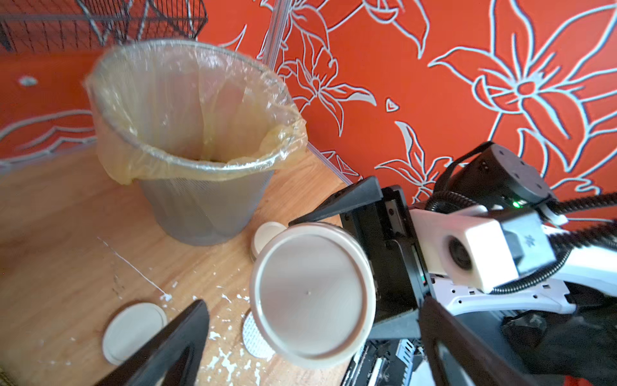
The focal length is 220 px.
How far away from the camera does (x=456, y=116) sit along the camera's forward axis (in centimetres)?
55.2

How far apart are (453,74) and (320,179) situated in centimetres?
43.2

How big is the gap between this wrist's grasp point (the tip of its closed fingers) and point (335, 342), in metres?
0.044

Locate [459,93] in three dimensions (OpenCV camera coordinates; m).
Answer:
(0.359, -0.213, 0.527)

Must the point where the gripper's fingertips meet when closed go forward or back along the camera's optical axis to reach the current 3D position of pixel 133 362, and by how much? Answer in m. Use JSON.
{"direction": "back", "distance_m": 0.032}

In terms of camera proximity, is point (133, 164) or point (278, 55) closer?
point (133, 164)

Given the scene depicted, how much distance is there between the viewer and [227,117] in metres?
0.456

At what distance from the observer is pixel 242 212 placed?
1.376 feet

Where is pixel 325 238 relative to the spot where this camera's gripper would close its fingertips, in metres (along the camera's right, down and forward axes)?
(0.008, -0.022, 0.034)

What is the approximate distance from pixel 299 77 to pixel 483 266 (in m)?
0.773

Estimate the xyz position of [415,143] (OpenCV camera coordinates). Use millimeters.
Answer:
(306, -120, 641)

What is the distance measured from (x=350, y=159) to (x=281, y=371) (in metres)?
0.607

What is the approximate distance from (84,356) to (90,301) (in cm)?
7.3

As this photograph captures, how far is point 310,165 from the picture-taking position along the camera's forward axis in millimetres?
730

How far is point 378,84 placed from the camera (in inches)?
24.53

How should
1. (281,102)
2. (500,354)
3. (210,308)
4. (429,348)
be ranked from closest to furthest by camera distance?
(429,348)
(281,102)
(210,308)
(500,354)

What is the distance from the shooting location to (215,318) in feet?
1.319

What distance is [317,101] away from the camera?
765mm

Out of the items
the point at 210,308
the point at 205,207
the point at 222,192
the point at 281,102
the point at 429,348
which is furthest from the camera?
the point at 210,308

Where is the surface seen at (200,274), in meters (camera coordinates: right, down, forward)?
(-0.224, 0.164, 0.431)

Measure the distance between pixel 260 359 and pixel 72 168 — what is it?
0.522 meters

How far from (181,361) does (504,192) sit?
0.256 meters

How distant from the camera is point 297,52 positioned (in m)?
0.723

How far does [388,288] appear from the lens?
0.650 feet

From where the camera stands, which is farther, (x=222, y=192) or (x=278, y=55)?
(x=278, y=55)

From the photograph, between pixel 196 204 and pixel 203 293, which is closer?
pixel 196 204

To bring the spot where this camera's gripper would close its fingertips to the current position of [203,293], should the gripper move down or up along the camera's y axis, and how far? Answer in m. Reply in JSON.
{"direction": "down", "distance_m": 0.142}
